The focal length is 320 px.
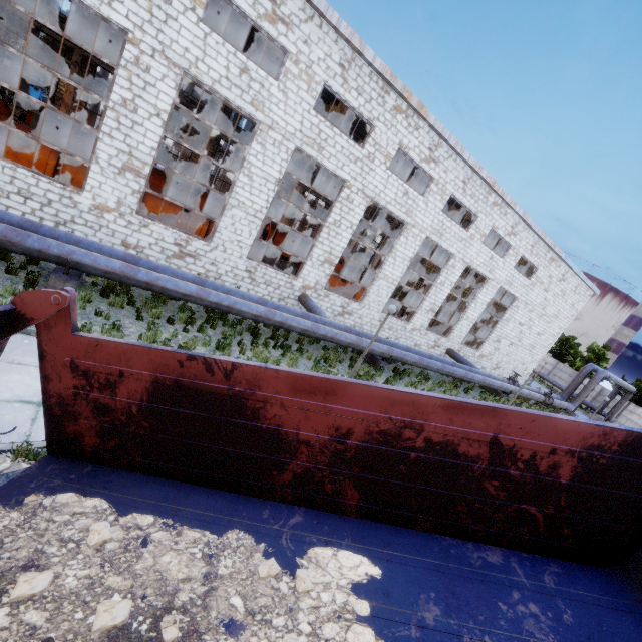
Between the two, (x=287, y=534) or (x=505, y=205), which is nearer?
(x=287, y=534)

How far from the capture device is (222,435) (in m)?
3.00

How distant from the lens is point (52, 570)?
88.2 inches

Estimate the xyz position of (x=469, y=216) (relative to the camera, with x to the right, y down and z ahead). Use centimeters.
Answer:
(1197, -842, 2580)

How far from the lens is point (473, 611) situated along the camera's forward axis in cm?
239

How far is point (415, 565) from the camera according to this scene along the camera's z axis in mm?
2676

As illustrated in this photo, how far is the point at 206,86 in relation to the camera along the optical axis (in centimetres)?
1122

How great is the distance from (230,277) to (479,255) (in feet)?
52.5

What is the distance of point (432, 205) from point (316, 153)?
291 inches

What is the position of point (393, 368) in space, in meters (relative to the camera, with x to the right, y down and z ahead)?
(3.65, 2.39, 16.11)

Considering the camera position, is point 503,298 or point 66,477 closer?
point 66,477

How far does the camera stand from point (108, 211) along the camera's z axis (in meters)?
11.6

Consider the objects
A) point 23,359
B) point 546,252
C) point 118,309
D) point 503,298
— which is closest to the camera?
point 23,359

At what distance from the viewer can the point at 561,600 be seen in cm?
256

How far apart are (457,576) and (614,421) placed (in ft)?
160

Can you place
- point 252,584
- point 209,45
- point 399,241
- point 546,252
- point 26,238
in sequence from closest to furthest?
point 252,584, point 26,238, point 209,45, point 399,241, point 546,252

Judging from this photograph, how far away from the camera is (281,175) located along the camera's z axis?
13.5m

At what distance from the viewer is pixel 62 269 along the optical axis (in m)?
8.52

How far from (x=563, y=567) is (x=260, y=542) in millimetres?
2683

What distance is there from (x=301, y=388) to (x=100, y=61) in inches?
1192

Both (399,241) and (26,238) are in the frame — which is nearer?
(26,238)

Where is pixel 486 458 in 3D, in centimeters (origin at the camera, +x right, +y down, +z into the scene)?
(142, 119, 276)

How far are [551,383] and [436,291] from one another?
33.7 m
